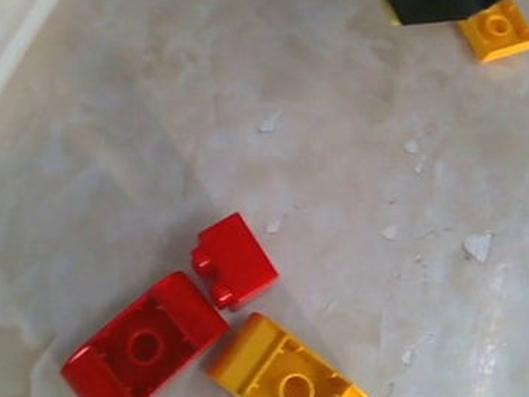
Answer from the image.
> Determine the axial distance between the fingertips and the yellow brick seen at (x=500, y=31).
24.4 cm
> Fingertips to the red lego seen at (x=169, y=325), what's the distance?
14.1 cm
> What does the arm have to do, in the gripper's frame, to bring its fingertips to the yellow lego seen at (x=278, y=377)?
right by 0.9 cm, down by 10.1 cm, forward by 9.4 cm
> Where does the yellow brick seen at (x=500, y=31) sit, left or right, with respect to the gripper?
right
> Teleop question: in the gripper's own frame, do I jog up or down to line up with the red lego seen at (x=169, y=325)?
down
